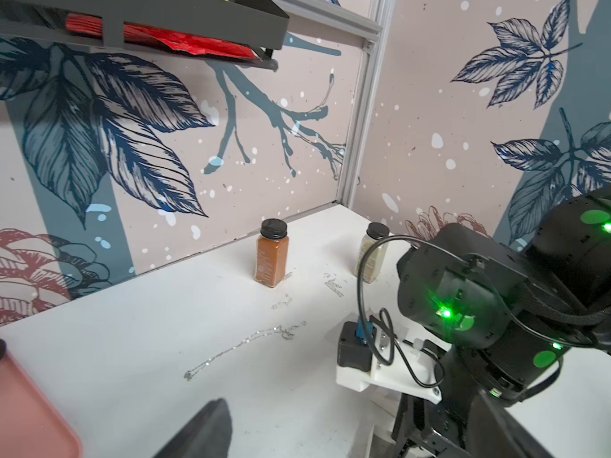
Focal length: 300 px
[request] With 21 cm more along my pointing direction, would I still be short of the amber jar @ <271, 253>? True or false?
[reply] true
[request] Is the amber jar @ <271, 253> found on the right side of the jaws from the camera's view? True or false?
[reply] false
